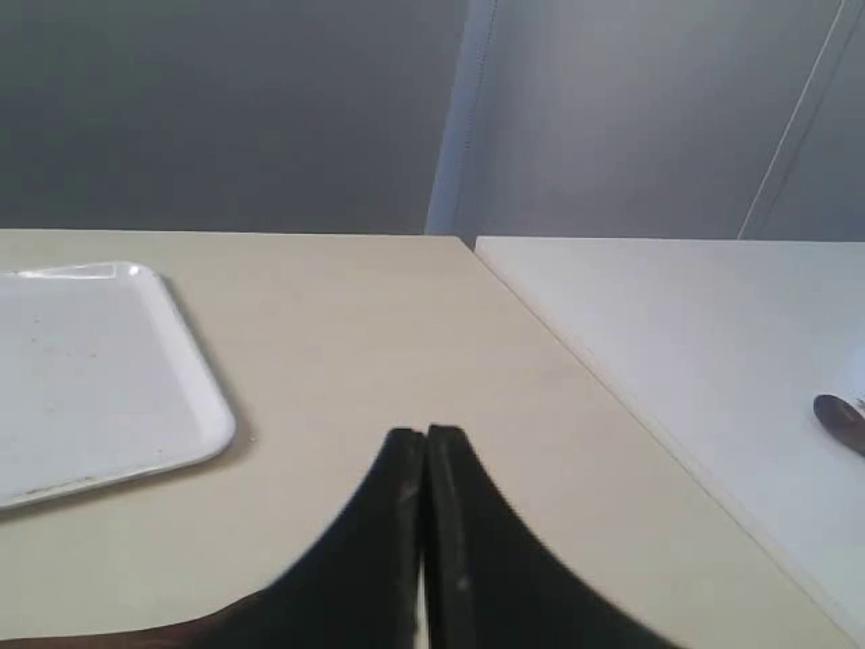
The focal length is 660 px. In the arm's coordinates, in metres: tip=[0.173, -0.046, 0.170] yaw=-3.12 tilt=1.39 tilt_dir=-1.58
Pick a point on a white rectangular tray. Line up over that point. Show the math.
White rectangular tray: pixel (112, 398)
Spot straight below the gripper: below the picture
Offset right in the picture ~ -0.162 m
Offset up in the picture ~ 0.243 m
Picture right, in the arm's axes = (cos(yaw), sin(yaw)) = (cos(-3.12), sin(-3.12)) = (-1.000, -0.022)
Picture up, in the arm's axes = (-sin(yaw), cos(yaw)) = (0.022, -1.000)
Move = offset right * picture right + offset up * picture up = -0.162 * (-1.000, -0.022) + 0.243 * (0.022, -1.000) = (0.167, -0.239) m
Target = tip + move = (0.173, -0.046) + (0.167, -0.239) = (0.340, -0.285) m
Length of the move = sqrt(0.167**2 + (-0.239)**2) = 0.292 m
Lined up already (within 0.02 m)? 0.292 >= 0.02, so no
